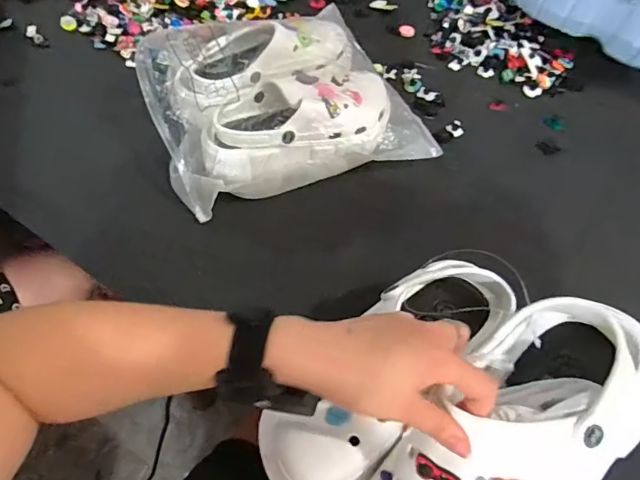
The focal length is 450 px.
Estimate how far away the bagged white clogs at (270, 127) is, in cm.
56.9
